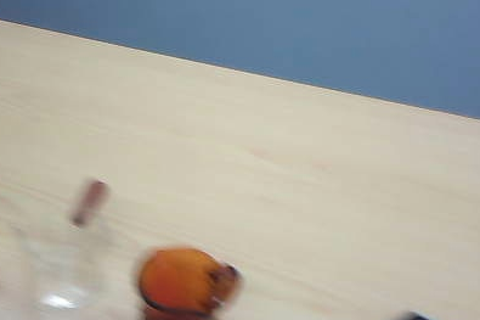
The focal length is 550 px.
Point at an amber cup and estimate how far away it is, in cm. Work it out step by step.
Position in the image: (184, 282)
Edges: (139, 280), (211, 318)
Apparent size = √((211 - 139)² + (318 - 280)²) = 81 px
Real size ≈ 5.3 cm
Distance from the camera = focal length · real size / apparent size = 550 · 5.3 / 81 = 36.0 cm
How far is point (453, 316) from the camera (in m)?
0.438
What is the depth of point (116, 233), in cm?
48.5
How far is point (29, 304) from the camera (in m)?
0.414
